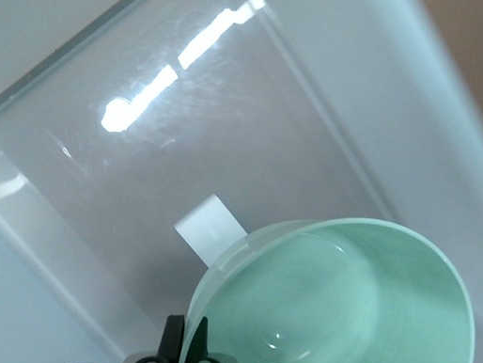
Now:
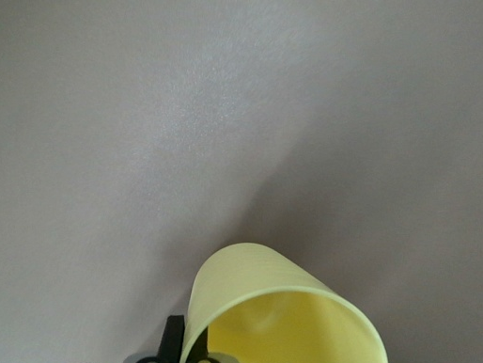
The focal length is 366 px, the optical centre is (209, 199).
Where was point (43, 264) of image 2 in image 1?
out of view
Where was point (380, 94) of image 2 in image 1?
out of view
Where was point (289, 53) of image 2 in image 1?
out of view
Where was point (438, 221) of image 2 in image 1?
out of view
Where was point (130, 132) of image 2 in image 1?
out of view
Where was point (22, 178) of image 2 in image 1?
out of view
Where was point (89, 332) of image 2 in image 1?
out of view
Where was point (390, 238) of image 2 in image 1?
out of view
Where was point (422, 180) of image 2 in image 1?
out of view
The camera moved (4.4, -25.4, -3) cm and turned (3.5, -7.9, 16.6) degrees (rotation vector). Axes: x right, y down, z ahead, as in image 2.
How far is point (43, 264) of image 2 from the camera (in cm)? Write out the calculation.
Match in image 1: out of view, so can't triangulate
Depth ≈ 24.2 cm
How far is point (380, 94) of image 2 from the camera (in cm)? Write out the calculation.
Match in image 1: out of view, so can't triangulate
Depth ≈ 22.0 cm
